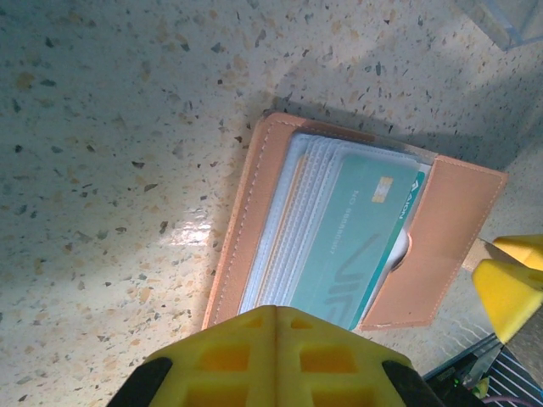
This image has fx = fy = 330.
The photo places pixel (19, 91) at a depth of 6.8 cm.
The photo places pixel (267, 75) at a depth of 9.9 cm.
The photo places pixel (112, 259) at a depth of 9.5 cm.
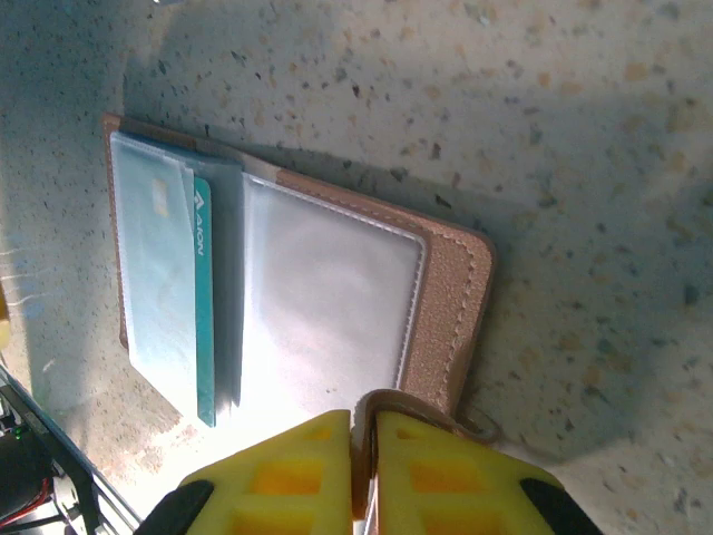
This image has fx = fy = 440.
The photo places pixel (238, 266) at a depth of 13.2 cm.
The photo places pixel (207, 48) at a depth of 12.5 cm.
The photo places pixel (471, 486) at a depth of 7.0 cm.
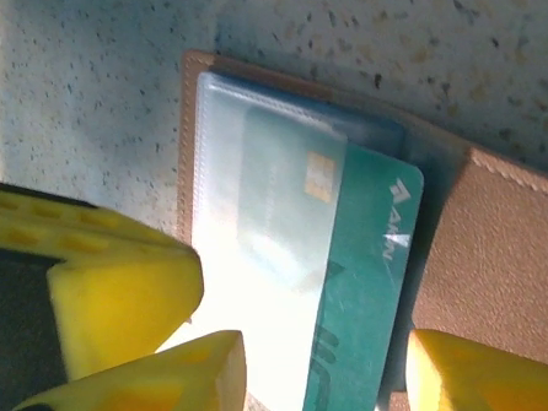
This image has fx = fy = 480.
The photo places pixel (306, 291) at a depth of 12.8 cm.
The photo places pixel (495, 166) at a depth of 8.7 cm.
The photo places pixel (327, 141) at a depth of 11.0 cm.
